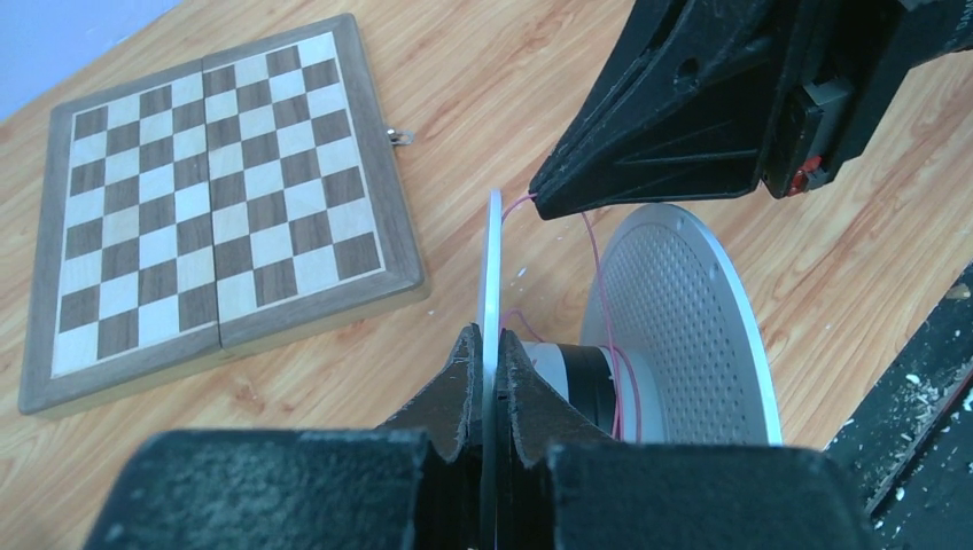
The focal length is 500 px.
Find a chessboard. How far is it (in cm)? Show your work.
Pixel: (227, 241)
Opposite edges: (34, 268), (392, 152)
Size in pixels = √((392 - 34)² + (268 - 152)²) = 376 px
Real size ≈ 28.8 cm
Distance = focal length × real size / size in pixels = 500 × 28.8 / 376 = 38.3 cm
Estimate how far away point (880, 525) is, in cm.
26.7
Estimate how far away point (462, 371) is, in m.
0.10
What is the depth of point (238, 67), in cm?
43.8
